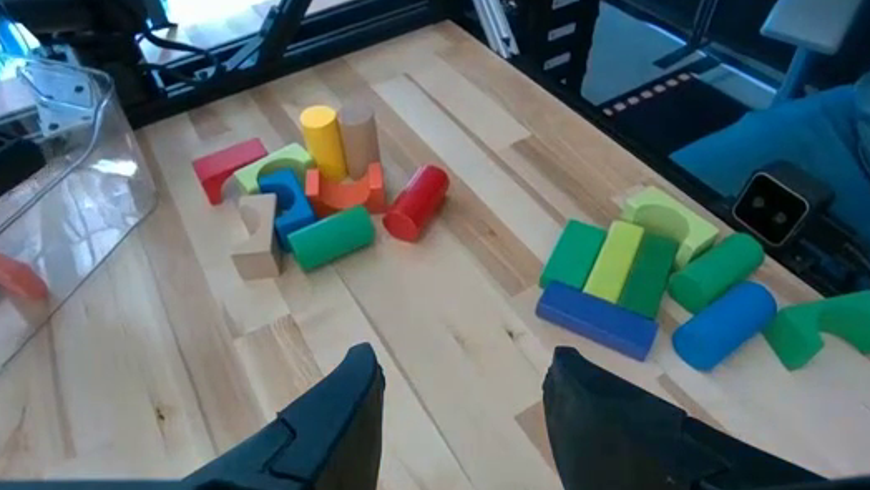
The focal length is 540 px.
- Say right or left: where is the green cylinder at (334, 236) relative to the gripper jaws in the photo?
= left
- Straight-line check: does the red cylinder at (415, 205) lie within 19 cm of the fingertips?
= no
